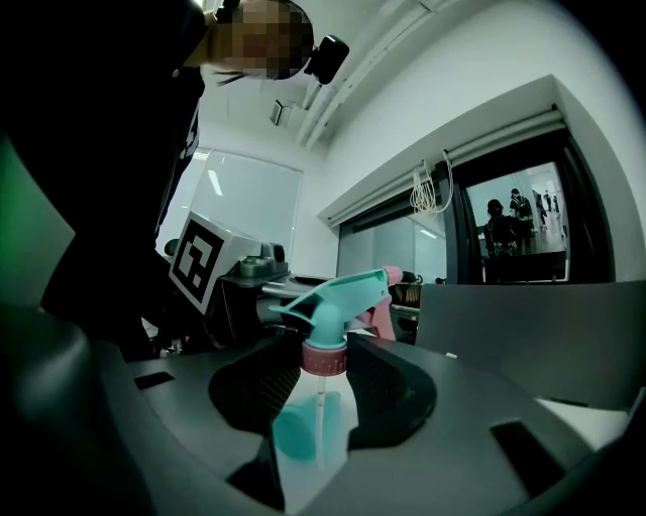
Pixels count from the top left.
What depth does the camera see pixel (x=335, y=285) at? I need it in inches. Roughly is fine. The camera is 4 inches from pixel (x=335, y=285).
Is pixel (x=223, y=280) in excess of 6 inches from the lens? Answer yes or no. no
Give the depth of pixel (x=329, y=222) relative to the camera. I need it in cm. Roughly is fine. 187 centimeters or so.
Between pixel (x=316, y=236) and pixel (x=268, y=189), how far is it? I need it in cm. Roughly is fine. Roughly 80 centimeters in a straight line.
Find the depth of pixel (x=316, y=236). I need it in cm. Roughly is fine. It's roughly 184 centimeters from the lens.
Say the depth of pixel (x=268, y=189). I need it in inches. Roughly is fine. That's 65 inches.
